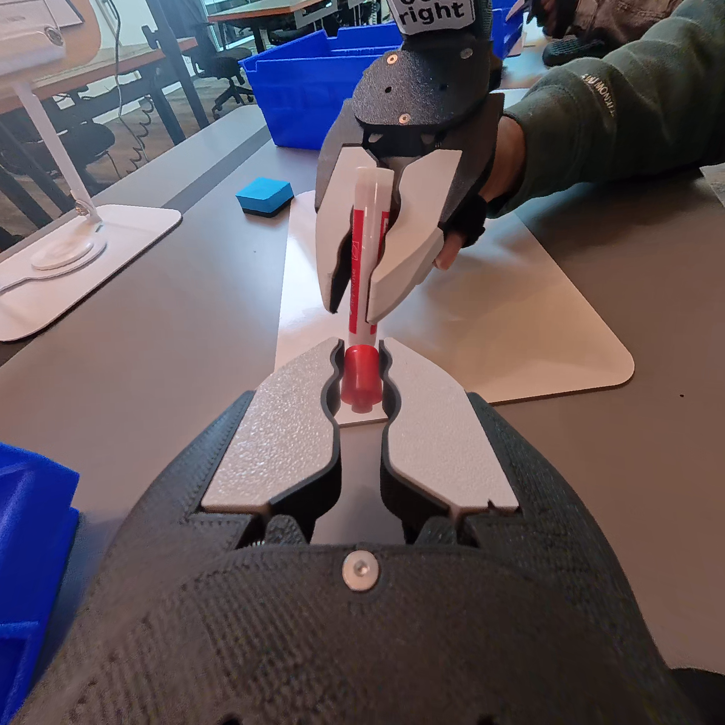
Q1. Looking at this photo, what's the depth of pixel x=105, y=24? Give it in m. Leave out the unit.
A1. 3.614

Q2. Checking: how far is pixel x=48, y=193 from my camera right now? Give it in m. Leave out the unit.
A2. 1.127

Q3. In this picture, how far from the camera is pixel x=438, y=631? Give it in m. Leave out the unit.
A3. 0.043

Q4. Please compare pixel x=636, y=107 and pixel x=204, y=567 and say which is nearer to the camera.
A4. pixel x=204, y=567

